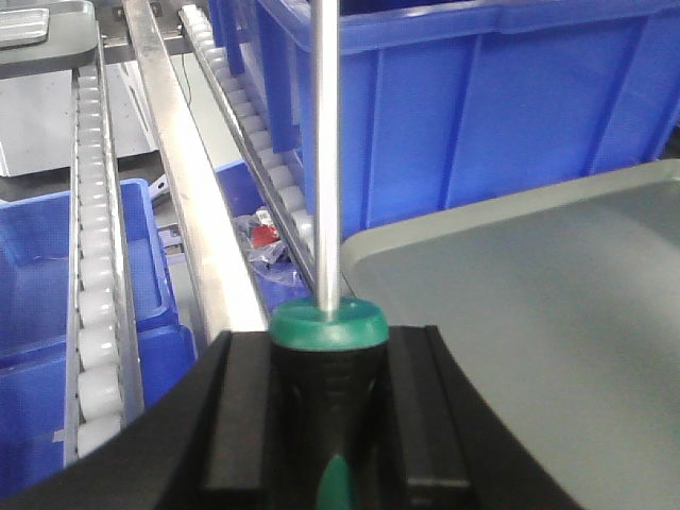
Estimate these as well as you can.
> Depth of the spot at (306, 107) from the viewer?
36.2 centimetres
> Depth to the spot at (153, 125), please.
52.7 centimetres
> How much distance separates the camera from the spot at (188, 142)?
49.4 centimetres
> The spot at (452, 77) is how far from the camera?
34.0 centimetres
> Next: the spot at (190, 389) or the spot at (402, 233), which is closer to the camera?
The spot at (190, 389)
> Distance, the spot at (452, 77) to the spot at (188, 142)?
26.2 centimetres
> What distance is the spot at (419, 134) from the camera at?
36.0 centimetres
